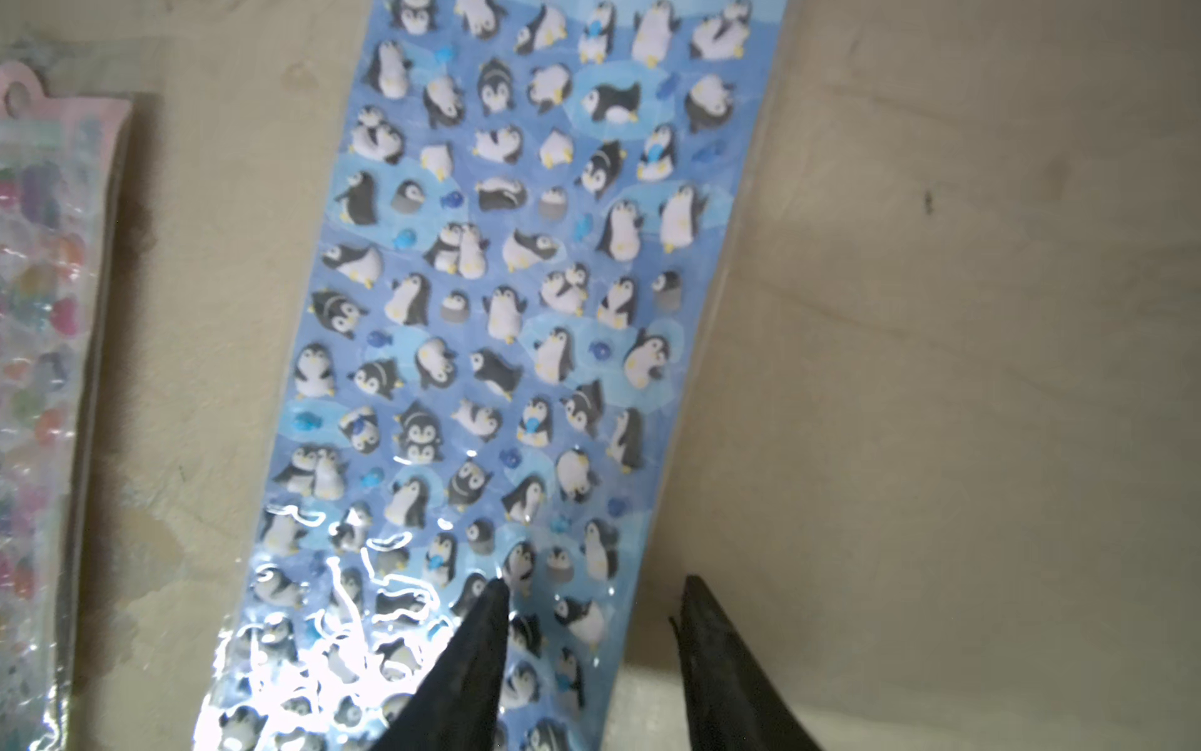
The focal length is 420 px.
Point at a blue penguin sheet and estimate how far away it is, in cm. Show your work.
Pixel: (506, 291)
Edges: (299, 327), (676, 419)
Apparent span = √((676 - 299)² + (419 - 327)²) = 388 px
Physical span ≈ 9.7 cm
Distance = focal length · physical span / apparent span = 420 · 9.7 / 388 = 10.5 cm
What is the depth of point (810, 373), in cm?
9.7
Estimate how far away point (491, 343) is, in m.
0.100
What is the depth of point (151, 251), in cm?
11.6
